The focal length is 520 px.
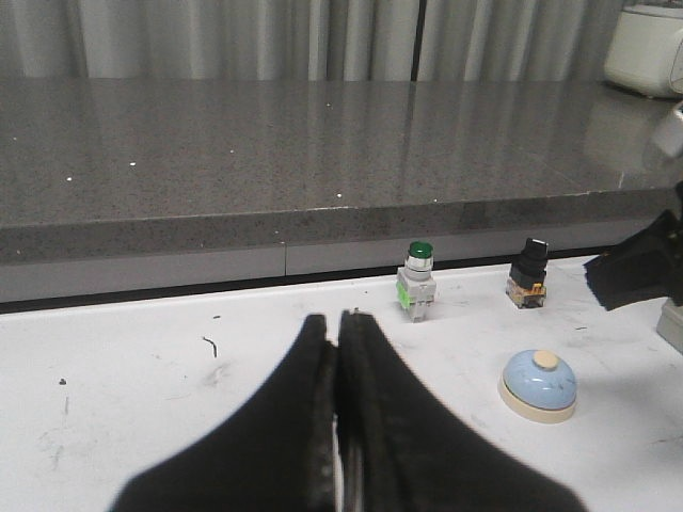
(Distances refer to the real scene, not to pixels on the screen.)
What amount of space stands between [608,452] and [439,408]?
40.8 cm

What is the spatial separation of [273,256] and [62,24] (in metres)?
0.755

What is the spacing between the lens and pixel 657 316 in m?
0.578

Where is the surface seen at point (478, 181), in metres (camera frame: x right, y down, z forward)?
(0.169, -0.062, 0.649)

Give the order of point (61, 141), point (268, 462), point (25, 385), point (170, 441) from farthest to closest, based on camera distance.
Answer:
point (61, 141), point (25, 385), point (170, 441), point (268, 462)

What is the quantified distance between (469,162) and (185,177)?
370 mm

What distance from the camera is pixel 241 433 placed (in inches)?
2.81

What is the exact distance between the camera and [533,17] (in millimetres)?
1210

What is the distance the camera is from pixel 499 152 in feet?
2.495

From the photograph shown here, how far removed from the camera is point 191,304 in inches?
21.80

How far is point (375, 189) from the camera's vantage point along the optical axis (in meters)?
0.611

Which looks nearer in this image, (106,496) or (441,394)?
(106,496)

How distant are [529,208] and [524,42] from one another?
751 millimetres

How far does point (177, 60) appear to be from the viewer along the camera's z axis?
1.076 metres

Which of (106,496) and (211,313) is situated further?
(211,313)

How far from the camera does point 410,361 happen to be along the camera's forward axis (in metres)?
0.491

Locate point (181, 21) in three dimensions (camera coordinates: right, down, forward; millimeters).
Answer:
(-313, -410, 1027)

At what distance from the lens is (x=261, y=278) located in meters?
0.609

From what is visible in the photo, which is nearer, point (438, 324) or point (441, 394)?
point (441, 394)

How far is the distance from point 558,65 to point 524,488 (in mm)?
1389

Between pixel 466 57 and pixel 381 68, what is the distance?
20.0cm

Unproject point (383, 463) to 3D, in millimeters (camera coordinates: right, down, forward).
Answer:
(5, 31, 70)

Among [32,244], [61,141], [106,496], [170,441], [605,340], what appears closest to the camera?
[106,496]
